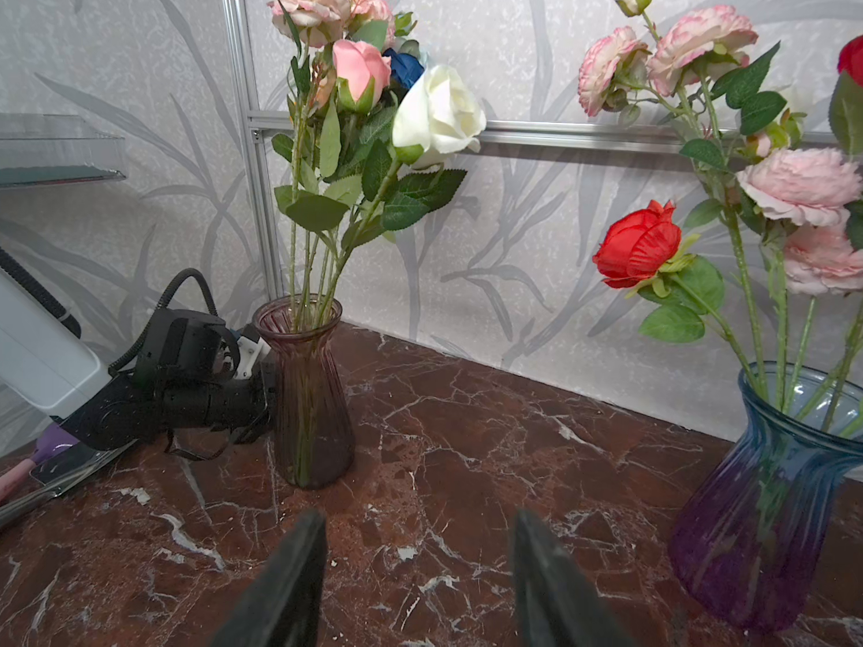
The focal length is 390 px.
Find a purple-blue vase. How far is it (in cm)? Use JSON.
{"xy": [753, 520], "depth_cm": 33.7}
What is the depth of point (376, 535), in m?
0.44
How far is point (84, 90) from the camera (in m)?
0.60
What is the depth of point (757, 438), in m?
0.33
